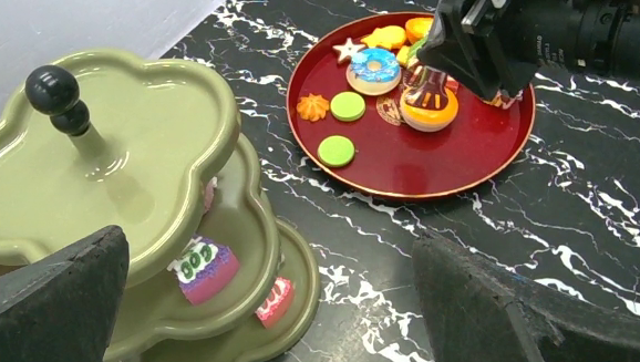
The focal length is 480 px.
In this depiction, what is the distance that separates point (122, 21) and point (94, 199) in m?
0.458

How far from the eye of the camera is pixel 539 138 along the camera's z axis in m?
0.597

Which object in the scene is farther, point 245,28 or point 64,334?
point 245,28

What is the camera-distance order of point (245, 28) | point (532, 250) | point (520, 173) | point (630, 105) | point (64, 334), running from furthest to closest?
point (245, 28) → point (630, 105) → point (520, 173) → point (532, 250) → point (64, 334)

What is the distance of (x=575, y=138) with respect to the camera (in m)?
0.594

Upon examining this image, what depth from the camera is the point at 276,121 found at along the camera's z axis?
2.091 ft

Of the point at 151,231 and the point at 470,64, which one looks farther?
the point at 470,64

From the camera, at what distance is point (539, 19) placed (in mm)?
295

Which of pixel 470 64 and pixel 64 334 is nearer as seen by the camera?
pixel 64 334

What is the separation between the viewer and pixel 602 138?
0.591 metres

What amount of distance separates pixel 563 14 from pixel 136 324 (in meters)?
0.357

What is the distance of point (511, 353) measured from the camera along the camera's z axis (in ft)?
0.299

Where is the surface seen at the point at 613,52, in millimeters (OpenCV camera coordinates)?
(159, -70, 274)

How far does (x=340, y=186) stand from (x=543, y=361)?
498mm

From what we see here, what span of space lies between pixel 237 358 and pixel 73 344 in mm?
391

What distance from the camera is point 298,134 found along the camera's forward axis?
24.21 inches

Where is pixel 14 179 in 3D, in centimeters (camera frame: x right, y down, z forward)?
(-21.0, -0.1, 31.0)

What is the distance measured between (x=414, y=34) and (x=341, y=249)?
0.314m

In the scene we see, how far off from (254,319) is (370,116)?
0.967 ft

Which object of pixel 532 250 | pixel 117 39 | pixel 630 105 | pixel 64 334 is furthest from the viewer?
pixel 117 39

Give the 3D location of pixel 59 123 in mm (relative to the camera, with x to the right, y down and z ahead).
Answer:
(-159, -35, 277)

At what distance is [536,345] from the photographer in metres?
0.083

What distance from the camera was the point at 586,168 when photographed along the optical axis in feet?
1.877
